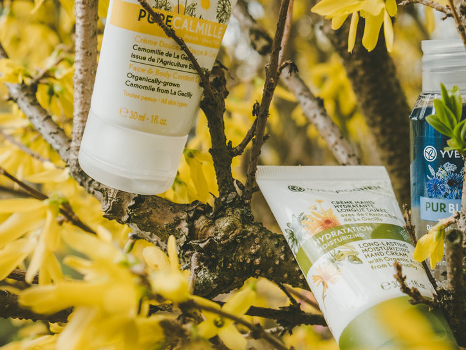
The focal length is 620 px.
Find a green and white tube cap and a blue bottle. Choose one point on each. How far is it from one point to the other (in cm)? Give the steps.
Green and white tube cap: pixel (393, 328), depth ≈ 17.8 cm
Blue bottle: pixel (448, 170), depth ≈ 21.8 cm
Offset in the image plane ≈ 4.9 cm
Depth offset = 21.8 - 17.8 = 4.0 cm
Total distance = √(offset in the image plane² + depth offset²) = √(4.9² + 4.0²) = 6.3 cm
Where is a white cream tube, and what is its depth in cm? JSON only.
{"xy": [146, 53], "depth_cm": 22.4}
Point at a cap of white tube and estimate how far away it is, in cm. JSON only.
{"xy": [129, 157], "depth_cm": 22.9}
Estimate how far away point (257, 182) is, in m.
0.239
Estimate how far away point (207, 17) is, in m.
0.231
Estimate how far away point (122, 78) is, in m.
0.226
